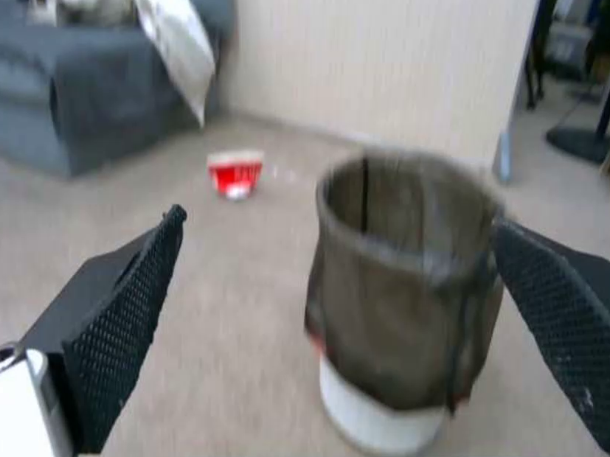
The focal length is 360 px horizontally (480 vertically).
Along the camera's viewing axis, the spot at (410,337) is 38.7 centimeters out.
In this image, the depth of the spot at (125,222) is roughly 87.0 centimeters.
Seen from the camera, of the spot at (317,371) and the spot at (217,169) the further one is the spot at (217,169).
